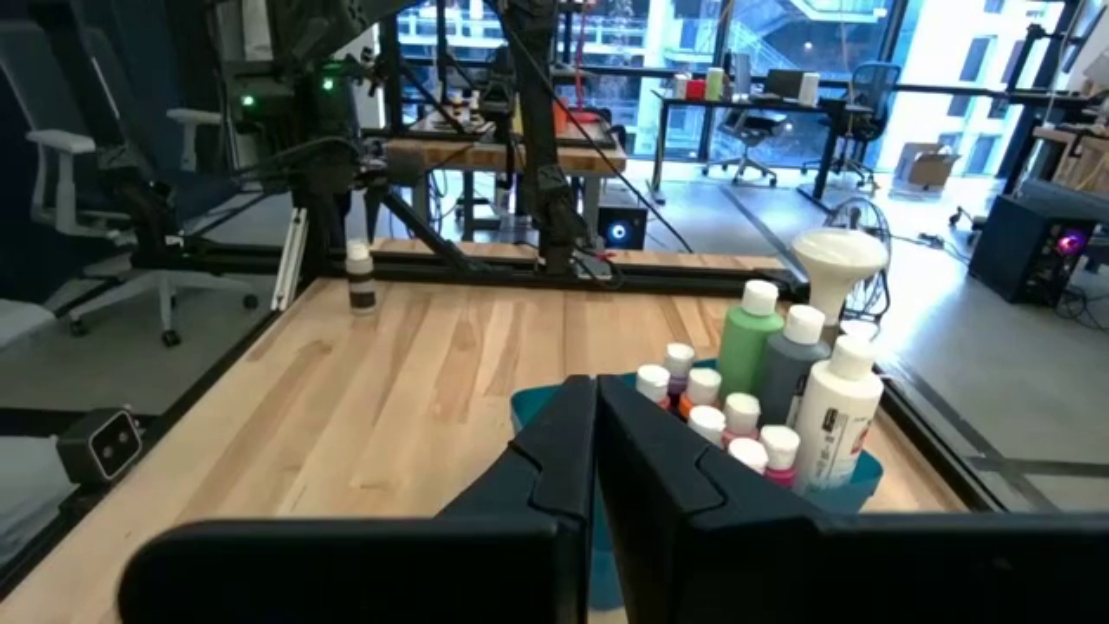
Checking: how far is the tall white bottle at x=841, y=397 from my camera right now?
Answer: about 393 mm
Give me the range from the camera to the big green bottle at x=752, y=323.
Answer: about 477 mm
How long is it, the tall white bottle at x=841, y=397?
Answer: about 116 mm
